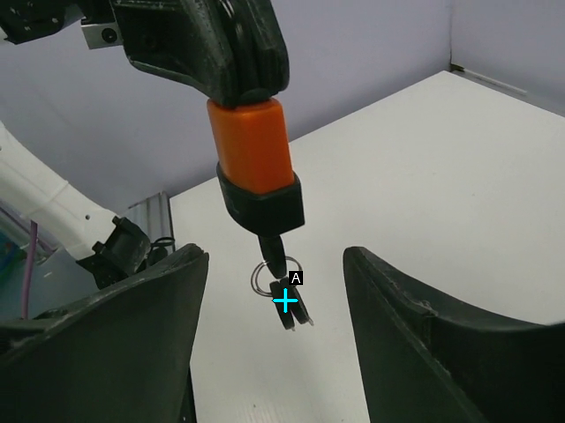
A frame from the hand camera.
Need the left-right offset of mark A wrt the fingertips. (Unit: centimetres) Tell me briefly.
To be in line with mark A, the fingertips should slide 0.5 centimeters right.
